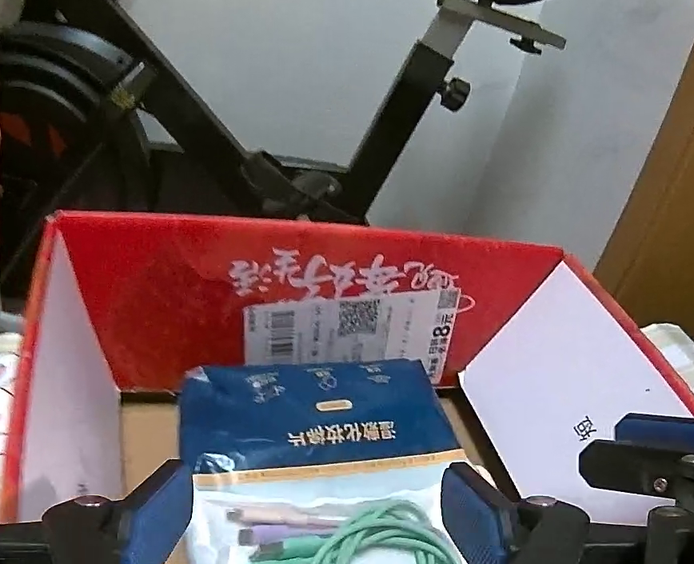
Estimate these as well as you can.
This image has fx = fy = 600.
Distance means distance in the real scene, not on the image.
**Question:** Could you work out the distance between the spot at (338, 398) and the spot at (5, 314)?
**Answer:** 36.1 inches

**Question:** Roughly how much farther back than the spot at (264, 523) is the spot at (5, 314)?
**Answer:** 28.8 inches

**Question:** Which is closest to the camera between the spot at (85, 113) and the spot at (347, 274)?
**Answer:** the spot at (347, 274)

